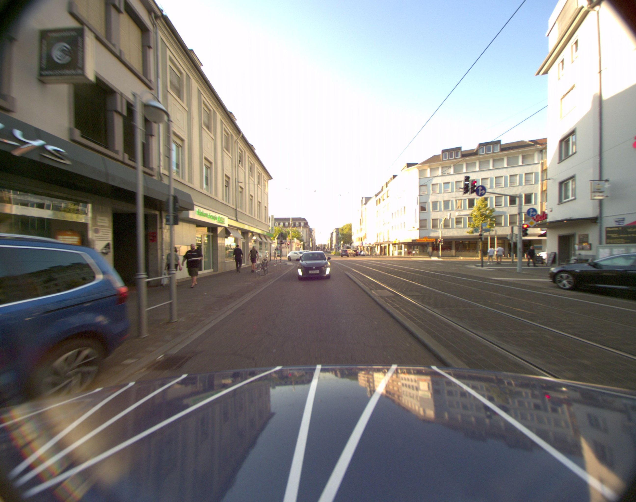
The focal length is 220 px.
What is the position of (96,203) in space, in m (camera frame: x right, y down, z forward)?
(-6.64, -1.49, 6.66)

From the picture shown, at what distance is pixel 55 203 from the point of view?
612 cm

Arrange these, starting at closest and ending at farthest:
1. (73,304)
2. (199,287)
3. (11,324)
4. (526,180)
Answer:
(11,324), (73,304), (199,287), (526,180)

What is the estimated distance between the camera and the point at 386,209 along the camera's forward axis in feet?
185

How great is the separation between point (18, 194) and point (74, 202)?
1.06 metres

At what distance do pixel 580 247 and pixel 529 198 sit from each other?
1163 inches

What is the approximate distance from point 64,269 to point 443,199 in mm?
44343

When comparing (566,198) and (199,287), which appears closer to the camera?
(199,287)

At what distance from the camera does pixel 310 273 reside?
35.9 feet

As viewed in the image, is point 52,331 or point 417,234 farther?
point 417,234

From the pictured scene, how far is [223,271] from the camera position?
50.5 ft

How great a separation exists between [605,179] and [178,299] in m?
22.6

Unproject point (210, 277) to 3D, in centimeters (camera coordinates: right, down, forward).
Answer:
(-655, 142, 1342)

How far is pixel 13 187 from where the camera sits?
4.86 m

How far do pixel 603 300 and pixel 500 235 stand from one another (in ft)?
114

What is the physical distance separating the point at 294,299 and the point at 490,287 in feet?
25.8

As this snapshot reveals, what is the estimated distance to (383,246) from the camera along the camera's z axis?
57896mm

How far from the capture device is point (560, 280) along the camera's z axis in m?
8.19

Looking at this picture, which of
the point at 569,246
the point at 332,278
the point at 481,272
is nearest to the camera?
the point at 332,278

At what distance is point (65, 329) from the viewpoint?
2238mm

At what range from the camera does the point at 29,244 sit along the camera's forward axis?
5.55m

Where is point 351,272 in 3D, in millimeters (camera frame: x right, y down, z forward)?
(2151, 1292, 14873)

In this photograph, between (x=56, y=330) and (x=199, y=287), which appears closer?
(x=56, y=330)
